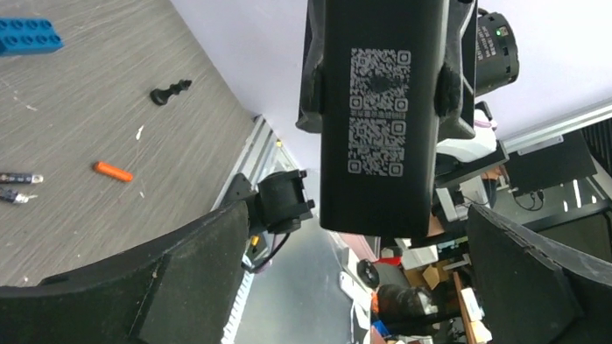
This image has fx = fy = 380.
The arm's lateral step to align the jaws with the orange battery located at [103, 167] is twenty-nine centimetres to the left.
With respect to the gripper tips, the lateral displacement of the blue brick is thirty-four centimetres to the left.
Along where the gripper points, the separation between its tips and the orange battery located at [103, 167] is nineteen centimetres.
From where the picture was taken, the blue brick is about thirty-eight centimetres away.
